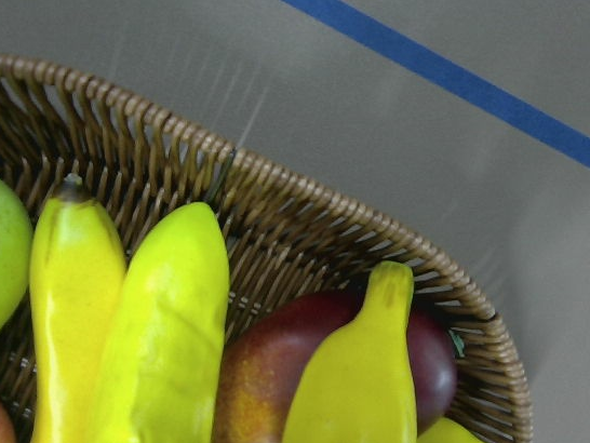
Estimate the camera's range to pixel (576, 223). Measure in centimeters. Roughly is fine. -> 21 cm
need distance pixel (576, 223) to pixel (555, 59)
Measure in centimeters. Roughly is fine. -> 7 cm
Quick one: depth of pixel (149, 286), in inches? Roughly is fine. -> 6 in
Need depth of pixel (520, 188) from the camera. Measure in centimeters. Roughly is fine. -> 21 cm
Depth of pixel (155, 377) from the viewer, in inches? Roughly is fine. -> 6 in
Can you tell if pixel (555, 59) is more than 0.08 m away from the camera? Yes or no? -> Yes
